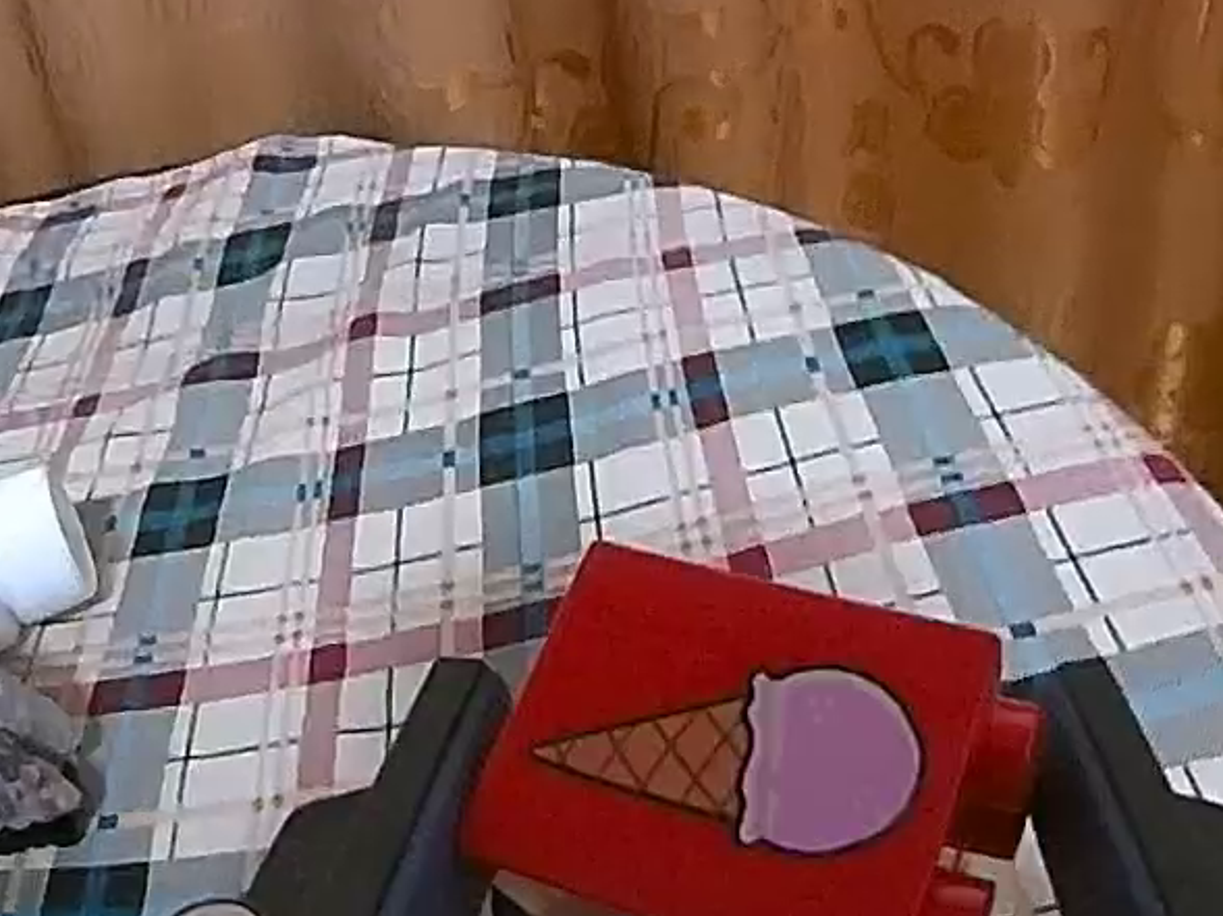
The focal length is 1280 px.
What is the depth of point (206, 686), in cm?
22.2
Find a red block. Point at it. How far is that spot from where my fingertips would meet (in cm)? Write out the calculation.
Where the fingertips would meet: at (772, 713), depth ≈ 12.9 cm
Red block: at (729, 779), depth ≈ 9.8 cm
Forward = object depth − fingertip depth = 9.8 − 12.9 = -3.1 cm
Right of the fingertips ≈ -0.4 cm
Down from the fingertips ≈ -0.3 cm
Straight-line distance = √(forward² + right² + down²) = √((-3.1)² + (-0.4)² + (-0.3)²) = 3.1 cm
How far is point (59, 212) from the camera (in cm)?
38.6
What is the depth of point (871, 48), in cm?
56.2
